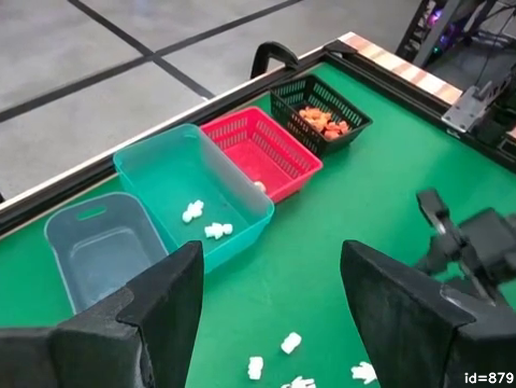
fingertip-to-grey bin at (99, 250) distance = 360 mm
